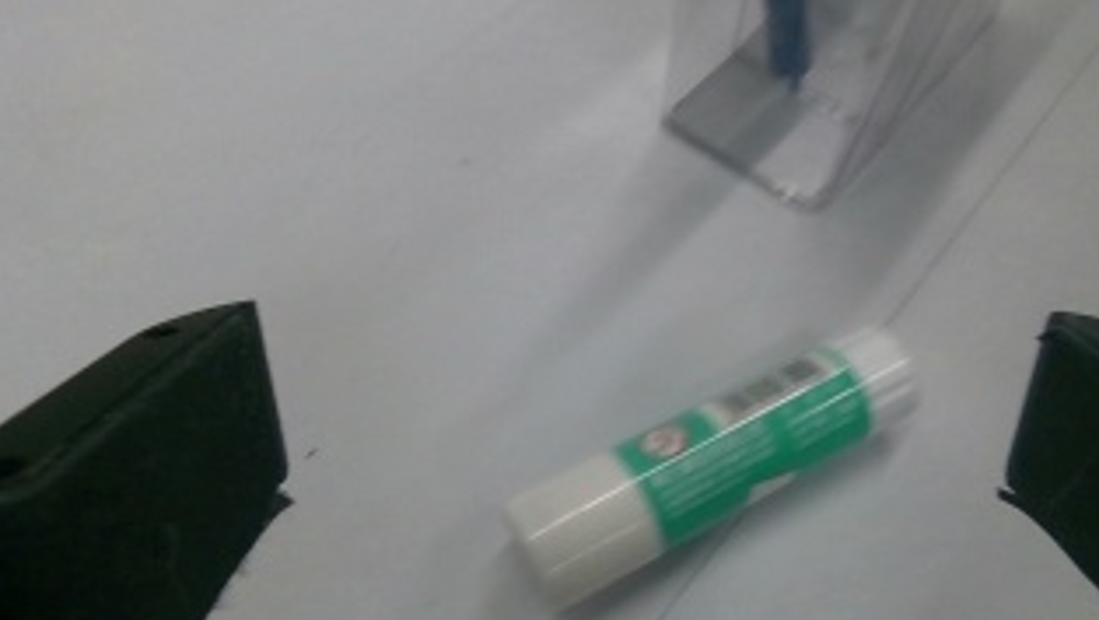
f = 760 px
A gripper closing on the glue stick needs an opening of about 2.3 cm.
The maximum extent of the glue stick is roughly 9.5 cm.
